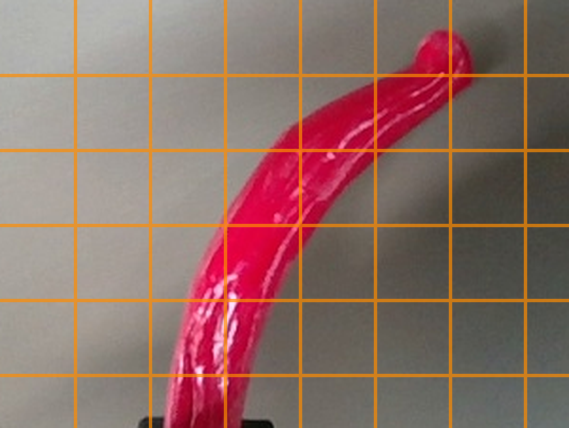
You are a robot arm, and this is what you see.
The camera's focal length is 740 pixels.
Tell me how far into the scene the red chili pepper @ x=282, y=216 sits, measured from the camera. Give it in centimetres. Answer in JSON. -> {"answer_cm": 14.4}
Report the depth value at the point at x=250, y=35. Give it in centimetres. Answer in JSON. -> {"answer_cm": 17.0}
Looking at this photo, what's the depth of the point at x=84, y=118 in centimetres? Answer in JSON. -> {"answer_cm": 17.8}
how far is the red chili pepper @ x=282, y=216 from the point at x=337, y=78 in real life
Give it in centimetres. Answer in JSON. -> {"answer_cm": 4.5}
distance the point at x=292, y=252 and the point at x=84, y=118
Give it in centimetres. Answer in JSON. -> {"answer_cm": 6.8}
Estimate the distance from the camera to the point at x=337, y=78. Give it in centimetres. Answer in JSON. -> {"answer_cm": 17.3}
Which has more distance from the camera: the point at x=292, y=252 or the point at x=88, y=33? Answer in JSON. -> {"answer": "point at x=88, y=33"}
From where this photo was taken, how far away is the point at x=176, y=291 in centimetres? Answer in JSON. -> {"answer_cm": 19.2}
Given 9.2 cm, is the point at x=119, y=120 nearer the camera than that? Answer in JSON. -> {"answer": false}
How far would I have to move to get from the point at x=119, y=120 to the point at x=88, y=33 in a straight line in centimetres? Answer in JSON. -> {"answer_cm": 2.2}
